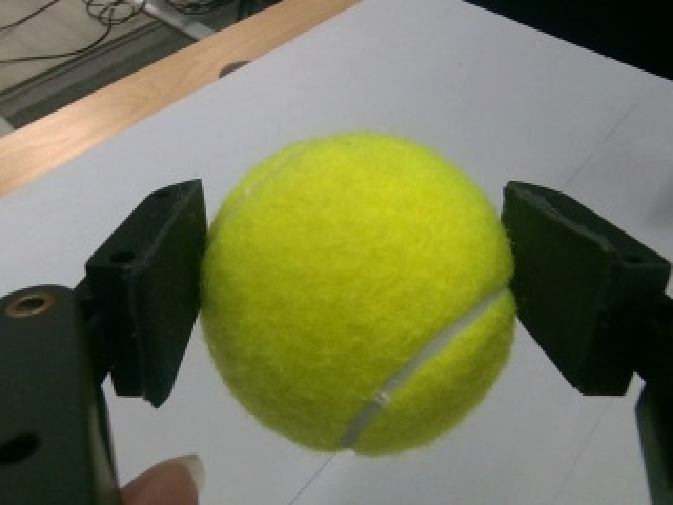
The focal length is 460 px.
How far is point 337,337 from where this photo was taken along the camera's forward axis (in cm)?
6.6

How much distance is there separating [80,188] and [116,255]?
311 mm

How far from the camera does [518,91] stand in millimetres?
427

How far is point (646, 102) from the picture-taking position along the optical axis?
0.421 metres

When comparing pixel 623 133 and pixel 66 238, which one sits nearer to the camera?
pixel 66 238

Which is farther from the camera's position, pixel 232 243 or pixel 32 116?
pixel 32 116

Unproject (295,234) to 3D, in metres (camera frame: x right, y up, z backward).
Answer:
(-0.006, 0.003, -0.068)

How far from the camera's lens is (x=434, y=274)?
0.068 m

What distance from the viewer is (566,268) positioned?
0.268 ft

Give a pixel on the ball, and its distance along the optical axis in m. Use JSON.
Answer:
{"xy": [356, 289], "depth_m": 0.065}

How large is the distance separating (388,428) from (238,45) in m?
0.519

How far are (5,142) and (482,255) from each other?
470 mm

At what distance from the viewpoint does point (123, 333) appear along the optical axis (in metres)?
0.072

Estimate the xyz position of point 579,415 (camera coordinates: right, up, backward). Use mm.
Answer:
(130, -88, -247)

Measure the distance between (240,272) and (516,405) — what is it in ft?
0.737

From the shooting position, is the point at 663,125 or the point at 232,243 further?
the point at 663,125

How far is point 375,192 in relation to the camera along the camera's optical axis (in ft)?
0.229

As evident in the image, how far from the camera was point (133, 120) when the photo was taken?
422mm
